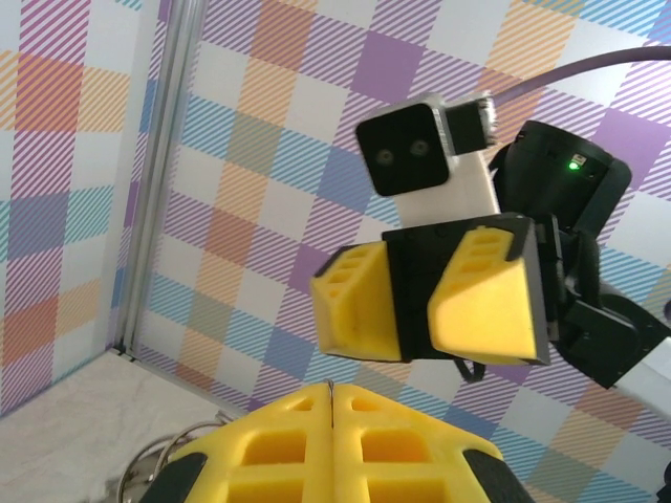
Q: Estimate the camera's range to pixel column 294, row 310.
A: Around 30.1 inches.
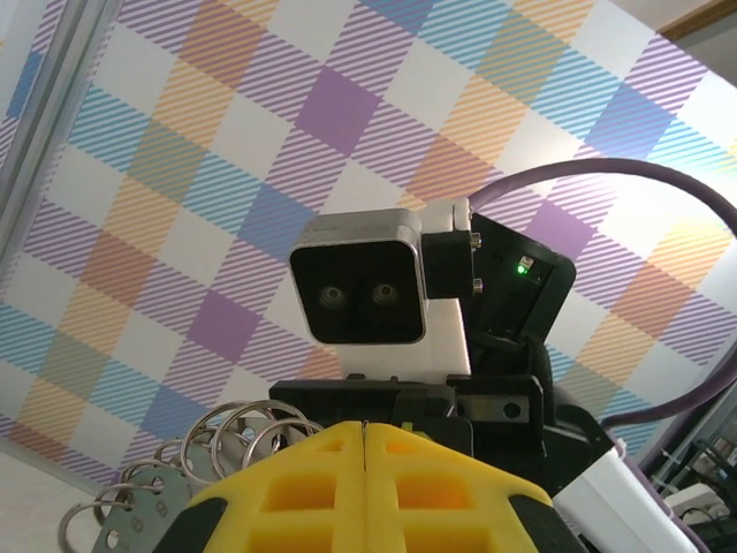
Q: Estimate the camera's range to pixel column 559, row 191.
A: Around 24.5 inches.
